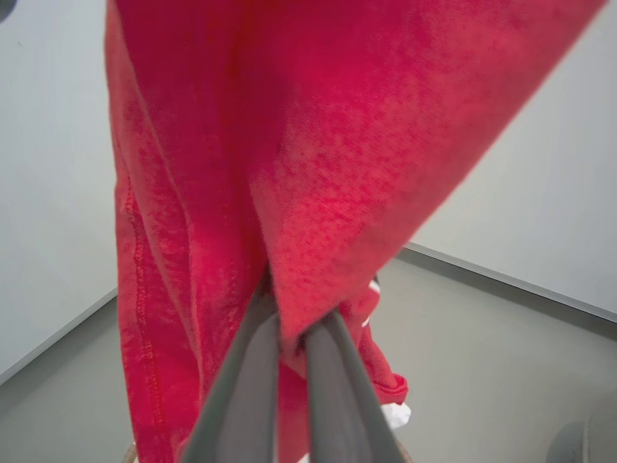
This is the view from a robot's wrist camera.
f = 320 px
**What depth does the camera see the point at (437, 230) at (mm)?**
650 mm.

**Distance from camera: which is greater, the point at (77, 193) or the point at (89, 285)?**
The point at (89, 285).

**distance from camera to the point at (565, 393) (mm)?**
539 mm.

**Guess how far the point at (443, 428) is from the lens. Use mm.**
494 mm.

